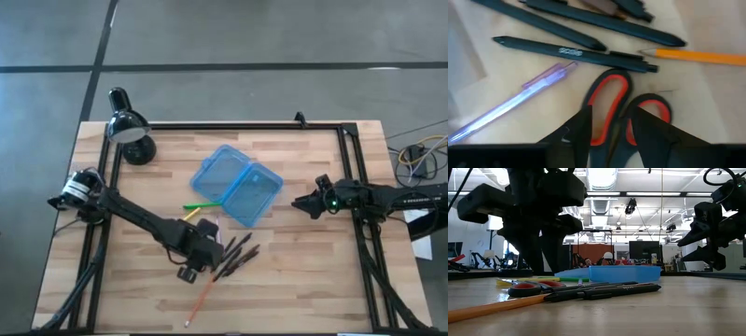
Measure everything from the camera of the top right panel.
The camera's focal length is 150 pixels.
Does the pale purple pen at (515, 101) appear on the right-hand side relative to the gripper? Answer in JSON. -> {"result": false}
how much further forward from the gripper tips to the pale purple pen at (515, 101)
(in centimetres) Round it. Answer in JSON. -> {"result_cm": 3}
